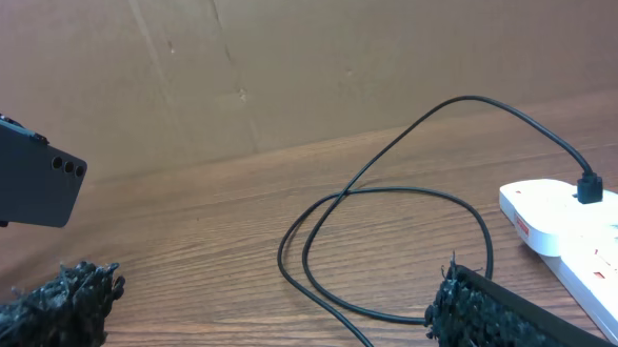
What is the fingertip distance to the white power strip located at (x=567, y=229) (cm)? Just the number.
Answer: 27.4
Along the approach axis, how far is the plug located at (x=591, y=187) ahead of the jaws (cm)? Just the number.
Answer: 15.3
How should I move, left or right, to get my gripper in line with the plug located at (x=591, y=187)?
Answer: right
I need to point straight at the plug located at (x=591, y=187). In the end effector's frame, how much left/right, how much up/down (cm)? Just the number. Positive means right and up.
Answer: [23.6, -5.7]
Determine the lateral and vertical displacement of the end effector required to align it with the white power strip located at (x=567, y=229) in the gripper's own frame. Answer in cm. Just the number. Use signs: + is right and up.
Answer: [21.9, -8.6]
